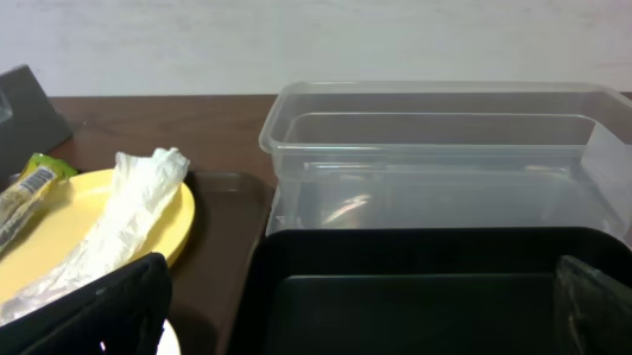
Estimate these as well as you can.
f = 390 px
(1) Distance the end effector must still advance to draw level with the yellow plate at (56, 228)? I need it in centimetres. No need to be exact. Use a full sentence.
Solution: The forward offset of the yellow plate from the gripper's fingertips along the tool axis is 21 cm.
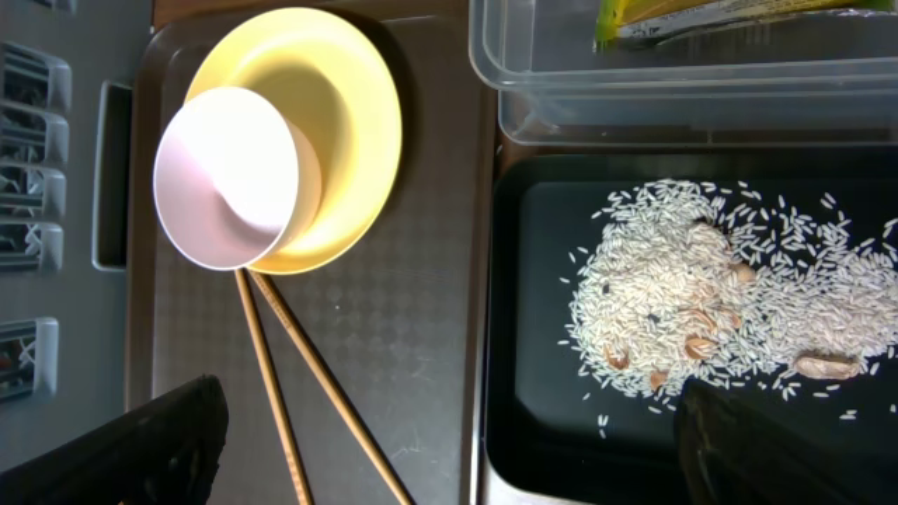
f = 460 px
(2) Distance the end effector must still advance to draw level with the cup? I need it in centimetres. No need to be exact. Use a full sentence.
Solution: The forward offset of the cup from the gripper's fingertips along the tool axis is 27 cm.
